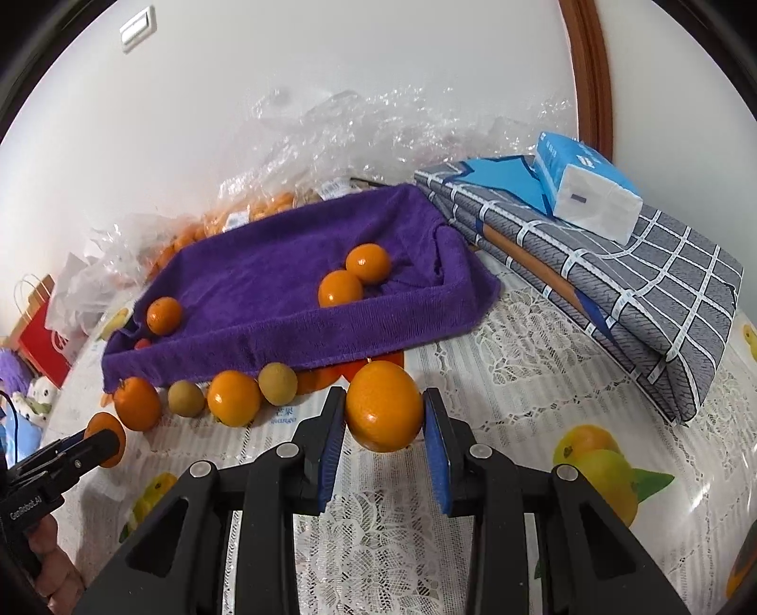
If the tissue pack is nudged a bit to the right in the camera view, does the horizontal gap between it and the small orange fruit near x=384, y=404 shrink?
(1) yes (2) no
(2) no

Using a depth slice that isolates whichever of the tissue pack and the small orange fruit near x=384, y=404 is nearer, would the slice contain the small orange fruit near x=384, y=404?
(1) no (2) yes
(2) yes

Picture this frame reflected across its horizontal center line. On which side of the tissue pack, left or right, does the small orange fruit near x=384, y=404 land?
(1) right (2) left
(2) left

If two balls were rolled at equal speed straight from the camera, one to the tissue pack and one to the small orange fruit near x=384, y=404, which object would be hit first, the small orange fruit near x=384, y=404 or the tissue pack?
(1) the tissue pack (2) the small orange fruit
(2) the small orange fruit

